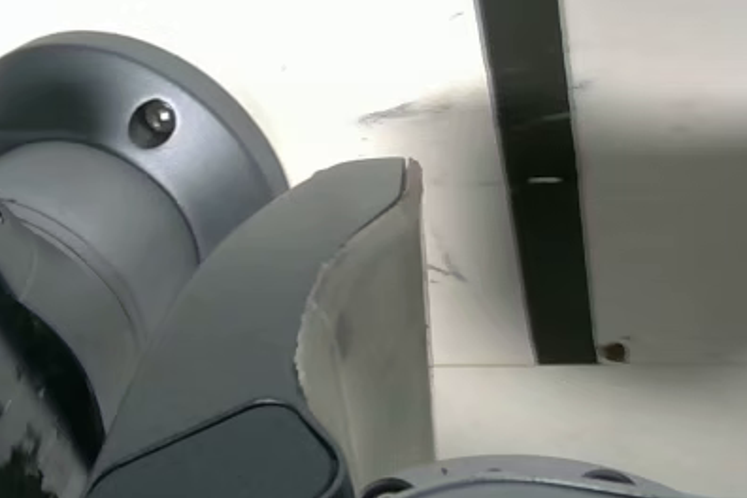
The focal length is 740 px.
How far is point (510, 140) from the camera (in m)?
0.197
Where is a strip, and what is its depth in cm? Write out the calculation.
Position in the image: (532, 121)
Opposite edges: (494, 114), (571, 106)
Apparent size = √((571 - 494)² + (114 - 106)²) = 77 px
Real size ≈ 2.0 cm
Distance from the camera = focal length × real size / apparent size = 740 × 2.0 / 77 = 19.2 cm
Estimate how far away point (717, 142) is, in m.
0.186
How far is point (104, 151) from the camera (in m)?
0.196
